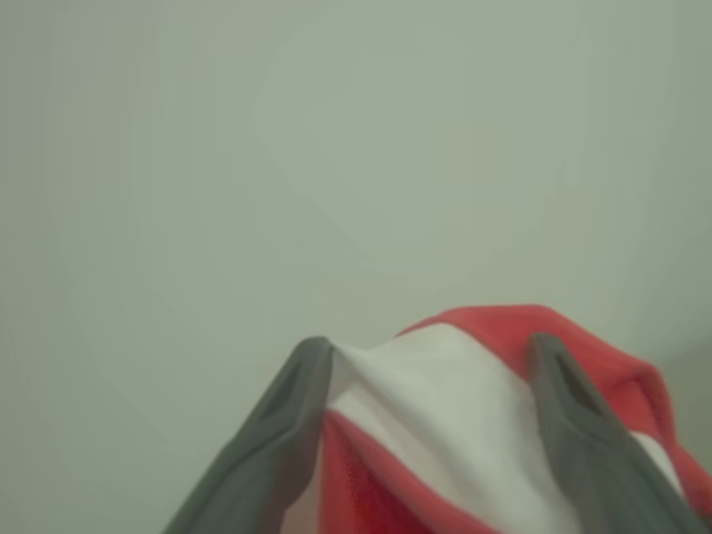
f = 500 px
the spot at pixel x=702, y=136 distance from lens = 850 mm
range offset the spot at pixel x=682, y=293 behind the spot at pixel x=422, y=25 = 327 mm
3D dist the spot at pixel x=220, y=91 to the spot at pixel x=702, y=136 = 854 mm
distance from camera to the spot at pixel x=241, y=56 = 509 mm
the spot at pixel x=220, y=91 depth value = 506 mm
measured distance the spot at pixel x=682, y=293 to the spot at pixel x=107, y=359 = 994 mm
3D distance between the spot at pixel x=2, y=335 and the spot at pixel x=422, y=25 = 521 mm
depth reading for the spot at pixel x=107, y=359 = 489 mm
